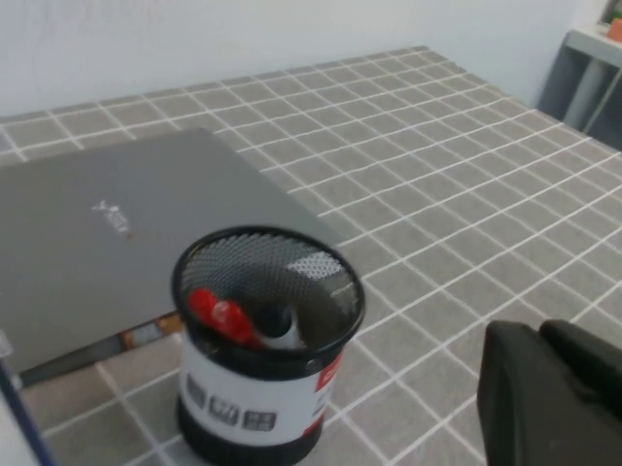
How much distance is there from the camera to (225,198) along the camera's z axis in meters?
0.482

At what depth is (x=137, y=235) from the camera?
42.7cm

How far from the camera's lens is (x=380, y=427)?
1.104 ft

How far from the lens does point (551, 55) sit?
1.122 metres

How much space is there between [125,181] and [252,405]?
10.80 inches

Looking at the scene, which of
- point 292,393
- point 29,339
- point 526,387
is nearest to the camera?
point 526,387

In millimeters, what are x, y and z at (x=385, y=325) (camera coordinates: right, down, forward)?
(55, 58, 401)

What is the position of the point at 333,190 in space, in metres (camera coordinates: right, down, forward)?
(0.025, -0.045, 0.523)

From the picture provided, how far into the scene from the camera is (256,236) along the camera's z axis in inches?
12.01

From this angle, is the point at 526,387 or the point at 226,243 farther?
the point at 226,243

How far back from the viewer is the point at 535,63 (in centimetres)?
110.1

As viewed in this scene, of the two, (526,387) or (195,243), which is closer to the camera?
(526,387)

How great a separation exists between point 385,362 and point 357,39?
522 mm

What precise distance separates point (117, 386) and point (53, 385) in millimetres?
33

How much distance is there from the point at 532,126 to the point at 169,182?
442 mm

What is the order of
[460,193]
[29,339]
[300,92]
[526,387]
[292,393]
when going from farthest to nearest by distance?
[300,92]
[460,193]
[29,339]
[292,393]
[526,387]

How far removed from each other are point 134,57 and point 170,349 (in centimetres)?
35.0

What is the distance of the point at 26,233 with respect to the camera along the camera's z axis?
16.18 inches

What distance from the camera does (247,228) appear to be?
0.992ft

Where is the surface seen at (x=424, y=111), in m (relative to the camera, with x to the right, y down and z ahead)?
(0.138, -0.151, 0.686)

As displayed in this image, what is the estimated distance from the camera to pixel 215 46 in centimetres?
63.9

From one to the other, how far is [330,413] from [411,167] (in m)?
0.307

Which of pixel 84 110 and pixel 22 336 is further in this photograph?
pixel 84 110
